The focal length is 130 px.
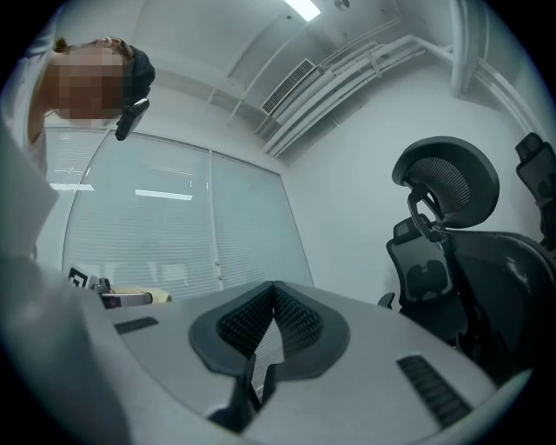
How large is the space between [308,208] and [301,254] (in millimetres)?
688

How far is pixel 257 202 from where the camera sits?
1.473 meters

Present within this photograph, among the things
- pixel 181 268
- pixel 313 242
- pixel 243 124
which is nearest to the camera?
pixel 181 268

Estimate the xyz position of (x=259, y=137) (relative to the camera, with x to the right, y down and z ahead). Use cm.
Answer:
(-33.4, -149.7, 214.5)

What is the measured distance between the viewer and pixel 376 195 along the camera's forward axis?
1.273 meters

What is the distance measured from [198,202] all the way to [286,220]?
40.96 inches

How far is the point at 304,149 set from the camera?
2075 mm

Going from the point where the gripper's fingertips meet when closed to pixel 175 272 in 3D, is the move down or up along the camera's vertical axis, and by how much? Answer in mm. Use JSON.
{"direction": "down", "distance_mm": 289}

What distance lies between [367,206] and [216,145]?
6.353 ft

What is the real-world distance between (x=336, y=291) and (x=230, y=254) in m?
1.353

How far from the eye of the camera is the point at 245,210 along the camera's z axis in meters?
1.309

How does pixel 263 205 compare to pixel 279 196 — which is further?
pixel 279 196

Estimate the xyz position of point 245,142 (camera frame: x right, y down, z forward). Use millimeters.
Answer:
(-489, -1170, 1793)

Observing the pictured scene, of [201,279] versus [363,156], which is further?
[363,156]

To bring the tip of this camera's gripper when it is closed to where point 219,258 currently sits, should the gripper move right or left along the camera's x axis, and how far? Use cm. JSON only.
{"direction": "left", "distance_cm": 44.1}

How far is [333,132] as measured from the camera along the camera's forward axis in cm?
169.9

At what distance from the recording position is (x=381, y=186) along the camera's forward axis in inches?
48.51

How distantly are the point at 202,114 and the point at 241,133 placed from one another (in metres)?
0.666

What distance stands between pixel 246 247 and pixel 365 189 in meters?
1.466

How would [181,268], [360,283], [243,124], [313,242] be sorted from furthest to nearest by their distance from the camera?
[243,124] > [313,242] > [360,283] > [181,268]

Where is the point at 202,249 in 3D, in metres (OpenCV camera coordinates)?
(-0.555, 0.221, 0.884)

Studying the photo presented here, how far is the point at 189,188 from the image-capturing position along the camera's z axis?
3.262 ft

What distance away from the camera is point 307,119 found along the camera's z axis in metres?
1.584

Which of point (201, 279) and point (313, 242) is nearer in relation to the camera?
point (201, 279)

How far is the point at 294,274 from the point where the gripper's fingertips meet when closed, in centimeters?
139.1

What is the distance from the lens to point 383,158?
1206mm

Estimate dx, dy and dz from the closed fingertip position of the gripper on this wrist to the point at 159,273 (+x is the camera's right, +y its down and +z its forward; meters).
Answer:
(-0.738, 0.283, 0.519)
